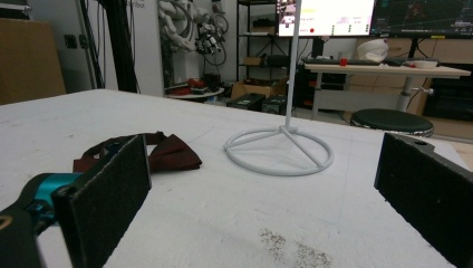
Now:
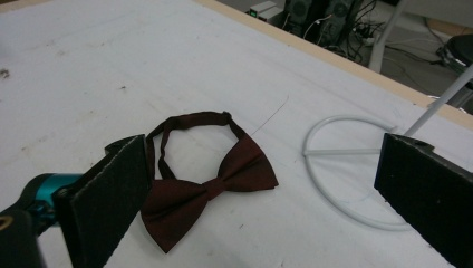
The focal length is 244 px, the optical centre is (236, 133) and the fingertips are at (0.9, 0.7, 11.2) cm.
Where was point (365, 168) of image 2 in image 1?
[275, 150]
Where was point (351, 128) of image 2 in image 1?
[264, 135]
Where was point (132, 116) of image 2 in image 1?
[76, 148]
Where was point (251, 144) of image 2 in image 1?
[177, 139]
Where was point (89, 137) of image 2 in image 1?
[31, 163]
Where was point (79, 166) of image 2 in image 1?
[17, 179]
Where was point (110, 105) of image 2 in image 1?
[57, 145]
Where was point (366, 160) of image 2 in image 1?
[276, 147]
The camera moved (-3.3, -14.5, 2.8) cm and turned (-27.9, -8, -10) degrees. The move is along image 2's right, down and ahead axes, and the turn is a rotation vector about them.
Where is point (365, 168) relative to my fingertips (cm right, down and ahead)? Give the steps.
Match in image 1: (275, 150)
Lens distortion: small
With the camera's turn undone = (275, 150) rotated by (27.9, 8, 10) degrees = (324, 35)
Disparity in y = 35 - 168 = -133 px
Pixels from centre = 35 - 133 = -98 px
Depth = (focal length * move down - pixels from centre * move ahead) / disparity = (244 * (-14.5) - (-98) * 2.8) / (-133) = (-3538 - (-274.4)) / (-133) = -3263.6 / (-133) = 24.5 cm
Right of the camera = (x - centre x) * depth / focal length = (365 - 236) * 24.5 / 244 = 13.0 cm
Down from the camera = (y - centre y) * depth / focal length = (168 - 133) * 24.5 / 244 = 3.5 cm
From the fingertips = (right, down, depth) - fingertips = (13.0, 3.5, 24.5) - (0.9, 0.7, 11.2) = (12.1, 2.8, 13.3) cm
Between the fingers? no
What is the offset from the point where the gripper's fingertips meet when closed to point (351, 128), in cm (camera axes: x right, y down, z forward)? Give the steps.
Match in image 1: (264, 135)
Lens distortion: small
With the camera's turn undone = (264, 135) rotated by (27.9, 8, 10) degrees = (316, 14)
Disparity in y = 14 - 128 = -114 px
Pixels from centre = 14 - 133 = -119 px
Depth = (focal length * move down - pixels from centre * move ahead) / disparity = (244 * (-14.5) - (-119) * 2.8) / (-114) = (-3538 - (-333.2)) / (-114) = -3204.8 / (-114) = 28.1 cm
Right of the camera ~ 13.5 cm
Down from the camera ~ -0.5 cm
From the fingertips = (right, down, depth) - fingertips = (13.5, -0.5, 28.1) - (0.9, 0.7, 11.2) = (12.6, -1.2, 16.9) cm
Between the fingers? no
